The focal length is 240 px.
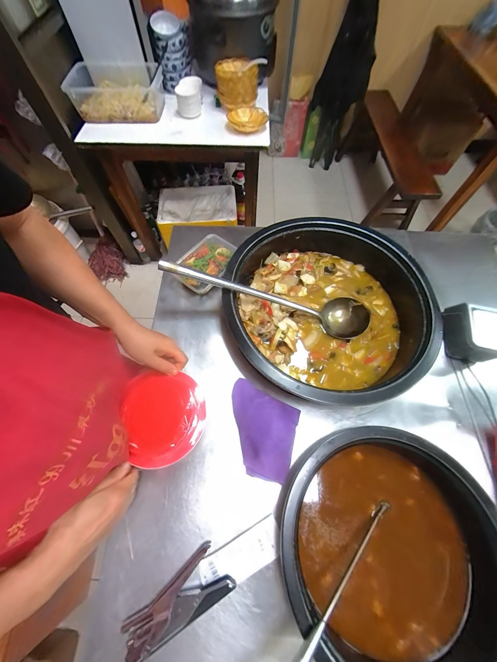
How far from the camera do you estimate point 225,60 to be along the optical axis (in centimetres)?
100.6

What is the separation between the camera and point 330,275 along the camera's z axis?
70.0cm

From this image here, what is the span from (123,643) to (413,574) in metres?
0.47

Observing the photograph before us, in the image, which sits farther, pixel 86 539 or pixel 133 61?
pixel 133 61

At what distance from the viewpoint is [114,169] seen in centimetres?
111.4

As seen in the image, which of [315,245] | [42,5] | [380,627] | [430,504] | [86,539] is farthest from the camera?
[42,5]

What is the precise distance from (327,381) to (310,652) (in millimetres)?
413

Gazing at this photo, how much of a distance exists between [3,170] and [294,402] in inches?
21.59

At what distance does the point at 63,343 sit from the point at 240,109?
123.5cm

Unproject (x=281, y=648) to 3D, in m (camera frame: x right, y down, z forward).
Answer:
(0.049, 0.470, 0.359)

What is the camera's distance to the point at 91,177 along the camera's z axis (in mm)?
1103

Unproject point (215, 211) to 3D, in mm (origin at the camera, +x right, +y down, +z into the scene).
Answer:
(-185, -681, 1379)

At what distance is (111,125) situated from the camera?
1.07 meters

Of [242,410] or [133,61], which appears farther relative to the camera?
[133,61]

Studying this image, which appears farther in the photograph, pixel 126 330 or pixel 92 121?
pixel 92 121

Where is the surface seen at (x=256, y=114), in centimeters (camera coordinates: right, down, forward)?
(3.5, -92.1, 103.2)

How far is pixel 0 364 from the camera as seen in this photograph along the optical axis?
190mm

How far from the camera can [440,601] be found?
0.39 metres

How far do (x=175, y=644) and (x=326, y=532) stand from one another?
28.2cm

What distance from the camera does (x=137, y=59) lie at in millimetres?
999

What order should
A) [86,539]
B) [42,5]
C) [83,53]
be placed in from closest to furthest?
[86,539]
[42,5]
[83,53]

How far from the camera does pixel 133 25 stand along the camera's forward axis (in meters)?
0.93

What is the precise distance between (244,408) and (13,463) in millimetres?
348
